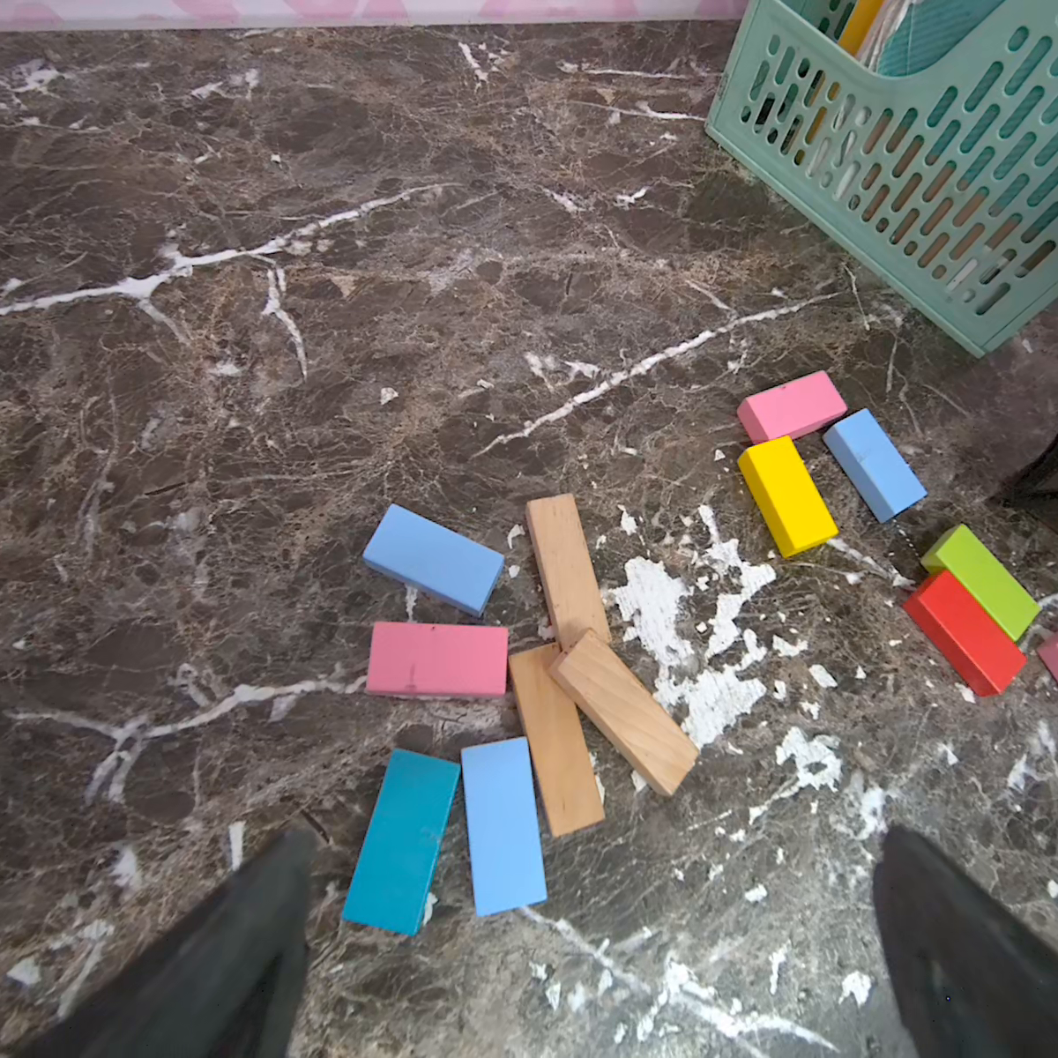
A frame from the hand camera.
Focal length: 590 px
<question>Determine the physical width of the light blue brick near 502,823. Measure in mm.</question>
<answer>Best guess: 29 mm.</answer>
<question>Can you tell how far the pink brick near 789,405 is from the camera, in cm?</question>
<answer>Roughly 35.3 cm.</answer>
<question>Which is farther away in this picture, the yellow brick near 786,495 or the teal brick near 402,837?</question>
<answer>Probably the yellow brick.</answer>
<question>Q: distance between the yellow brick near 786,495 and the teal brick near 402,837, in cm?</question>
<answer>Straight line: 24.3 cm.</answer>
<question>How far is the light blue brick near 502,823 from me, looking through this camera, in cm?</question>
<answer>Around 24.7 cm.</answer>
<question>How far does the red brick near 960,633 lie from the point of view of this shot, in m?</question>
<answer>I'd estimate 0.317 m.</answer>
